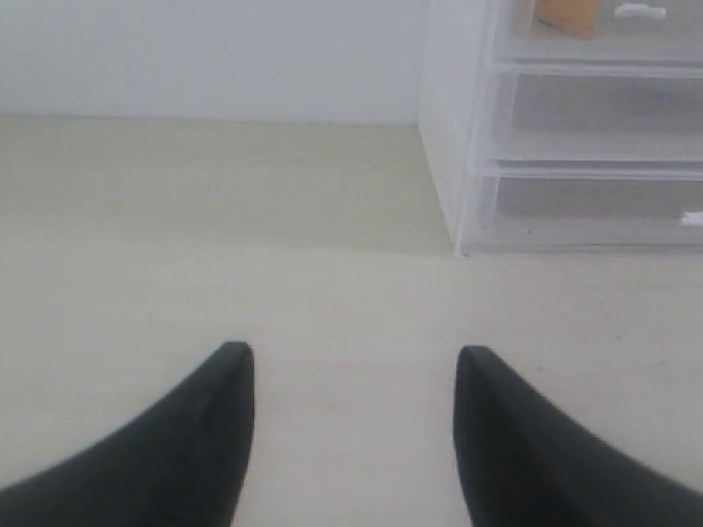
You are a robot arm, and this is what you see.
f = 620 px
> Please compute the straight-line distance between pixel (474, 197) and pixel (539, 284). Use inches. Digits only.
3.1
> Say how far pixel (312, 472) is from pixel (194, 180). Use inches. Digits only.
13.3
> In terms of distance to the camera, which is greater: pixel (411, 105) or pixel (474, 197)?
pixel (411, 105)
> What depth would a depth sensor at the camera report for pixel (194, 180) (inches)? Digits only.
22.7
> Please report how much more distance separates the camera from pixel (340, 76) than from pixel (583, 231). Use inches. Digits only.
6.5
> So how far is pixel (340, 76) from pixel (583, 231) (inches)? Digits only.
12.0
> What is the distance between the camera and pixel (539, 284) (inches)? Digits only.
18.0
